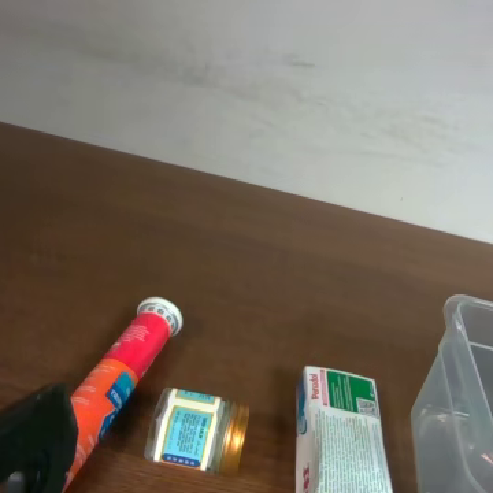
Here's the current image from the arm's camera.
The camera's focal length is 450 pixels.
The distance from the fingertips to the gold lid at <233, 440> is 163 mm.
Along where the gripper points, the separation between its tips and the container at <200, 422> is 102 mm.
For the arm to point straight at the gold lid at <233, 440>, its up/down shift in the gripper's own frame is 126 mm down.
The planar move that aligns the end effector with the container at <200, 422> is 50 mm left and 118 mm down.
